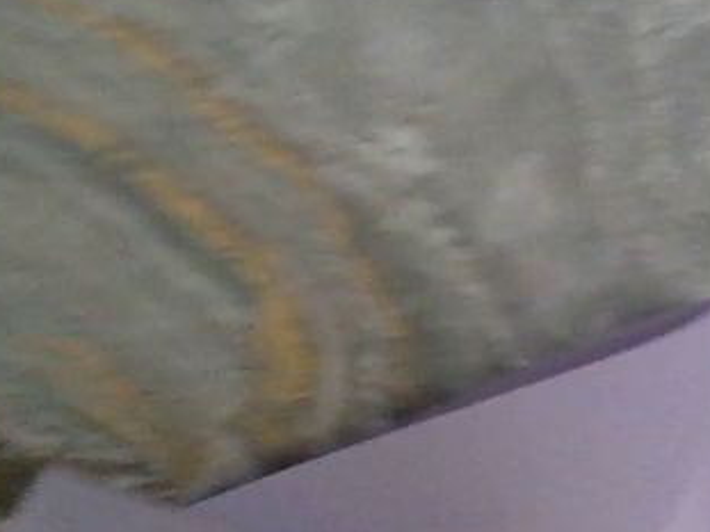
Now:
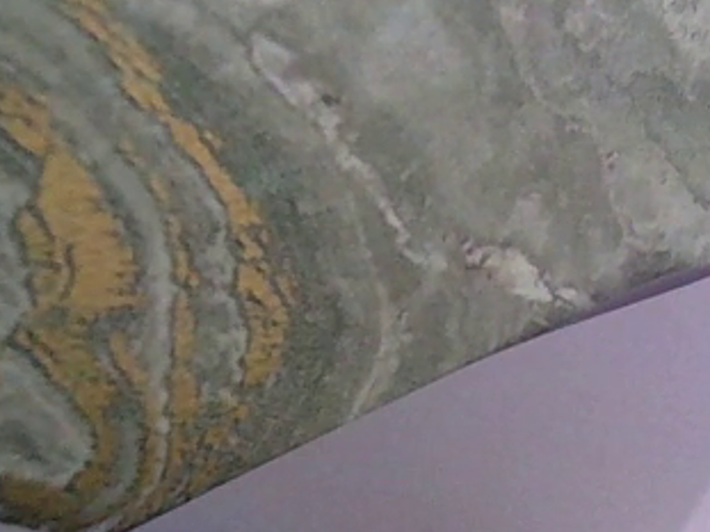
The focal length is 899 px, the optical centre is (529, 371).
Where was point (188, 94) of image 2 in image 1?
[360, 242]
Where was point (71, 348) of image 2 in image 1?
[264, 431]
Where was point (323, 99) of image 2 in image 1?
[453, 242]
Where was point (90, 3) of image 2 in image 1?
[301, 179]
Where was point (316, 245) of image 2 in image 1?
[440, 353]
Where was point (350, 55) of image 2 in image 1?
[475, 209]
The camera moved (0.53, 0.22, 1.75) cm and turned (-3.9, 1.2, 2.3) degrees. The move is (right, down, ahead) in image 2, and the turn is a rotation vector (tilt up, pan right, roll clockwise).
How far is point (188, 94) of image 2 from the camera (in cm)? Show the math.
Match in image 1: (360, 242)
Lens distortion: small
Corrected for the turn = (360, 242) rotated by (3.9, -1.2, -2.3) degrees = (332, 186)
Parallax in x = 332 - 188 = 144 px
Pixels from centre = 332 - 529 = -197 px
Depth = (focal length × move right - pixels from centre × move ahead) / parallax = (899 × 0.53 - (-197) × 1.75) / 144 = (476.47 - (-344.75)) / 144 = 821.22 / 144 = 5.7 cm
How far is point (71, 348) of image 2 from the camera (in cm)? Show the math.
Match in image 1: (264, 431)
Lens distortion: small
Corrected for the turn = (264, 431) rotated by (3.9, -1.2, -2.3) degrees = (246, 381)
Parallax in x = 246 - 71 = 175 px
Pixels from centre = 246 - 529 = -283 px
Depth = (focal length × move right - pixels from centre × move ahead) / parallax = (899 × 0.53 - (-283) × 1.75) / 175 = (476.47 - (-495.25)) / 175 = 971.72 / 175 = 5.6 cm
